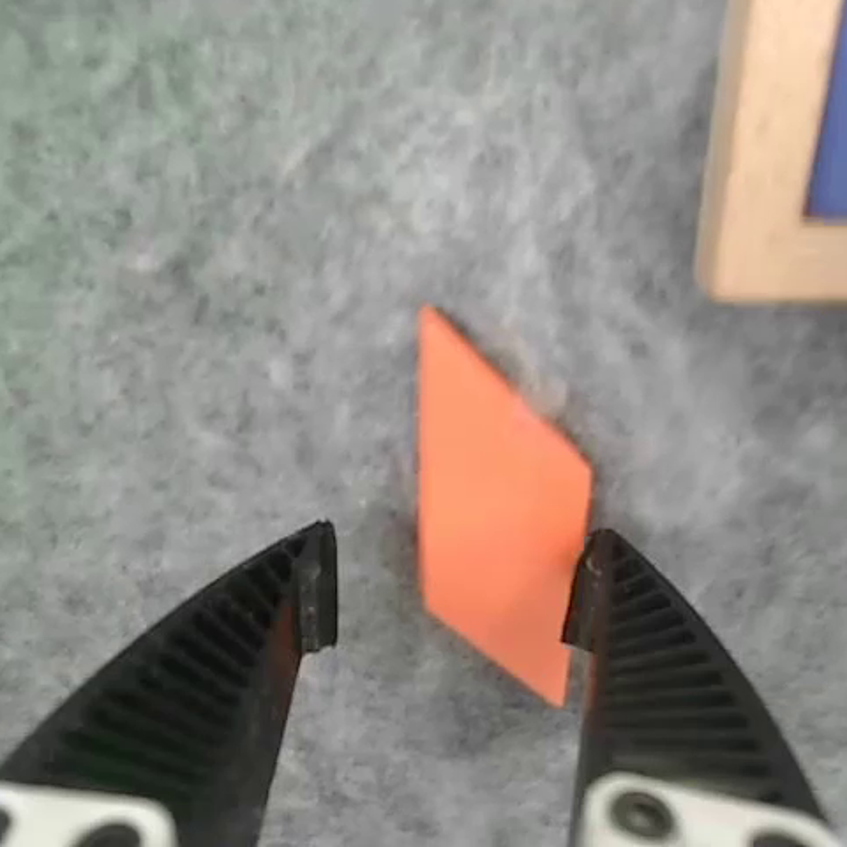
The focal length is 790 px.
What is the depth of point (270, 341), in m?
0.12
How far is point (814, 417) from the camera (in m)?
0.12
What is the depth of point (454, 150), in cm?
10.5
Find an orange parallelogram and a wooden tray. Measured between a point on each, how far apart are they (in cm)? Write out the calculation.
Orange parallelogram: pixel (500, 503), depth: about 12.2 cm
Wooden tray: pixel (761, 177), depth: about 9.7 cm
Offset in the image plane: about 5.1 cm
Depth offset = 12.2 - 9.7 = 2.5 cm
Straight-line distance = sqrt(offset in the image plane^2 + depth offset^2) = sqrt(5.1^2 + 2.5^2) = 5.7 cm
